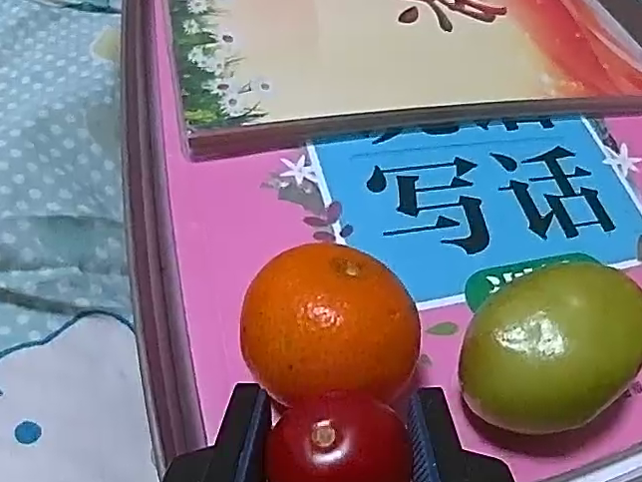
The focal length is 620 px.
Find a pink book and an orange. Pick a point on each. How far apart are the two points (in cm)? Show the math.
Pink book: at (208, 302), depth ≈ 16.3 cm
Orange: at (329, 320), depth ≈ 12.6 cm
Difference across the image ≈ 3.3 cm
Depth difference = 16.3 - 12.6 = 3.7 cm
Total distance = √(difference across the image² + depth difference²) = √(3.3² + 3.7²) = 5.0 cm
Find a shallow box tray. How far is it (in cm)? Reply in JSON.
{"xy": [631, 7], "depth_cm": 26.1}
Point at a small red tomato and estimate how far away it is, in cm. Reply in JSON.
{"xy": [337, 457], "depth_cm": 10.4}
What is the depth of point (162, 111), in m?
0.20
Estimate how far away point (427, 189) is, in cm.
19.7
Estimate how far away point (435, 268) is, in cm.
17.9
